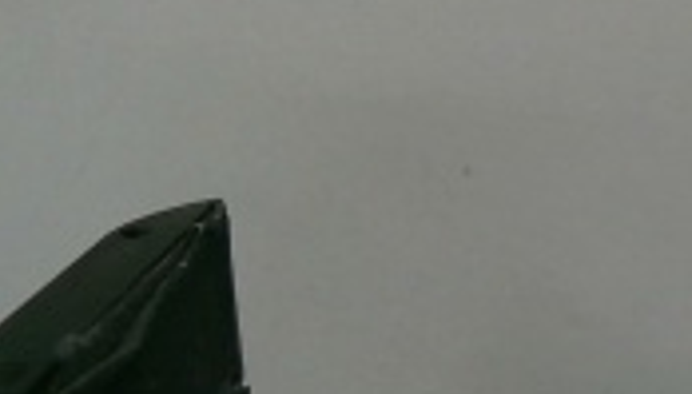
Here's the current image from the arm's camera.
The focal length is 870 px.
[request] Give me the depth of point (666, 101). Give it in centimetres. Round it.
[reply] 17
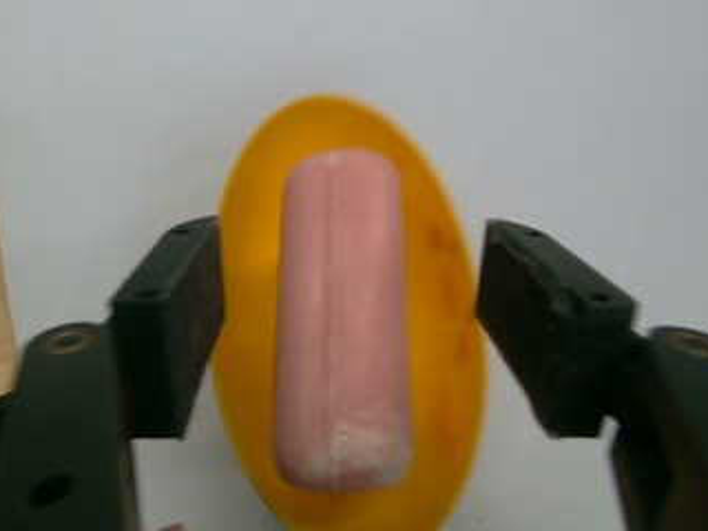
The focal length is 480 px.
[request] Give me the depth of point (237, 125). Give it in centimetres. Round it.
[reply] 20
